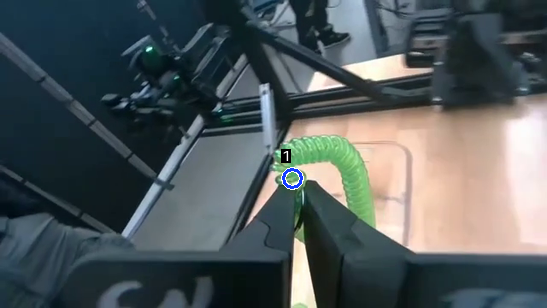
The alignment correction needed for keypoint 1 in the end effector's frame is 0.2 centimetres left and 0.8 centimetres up.
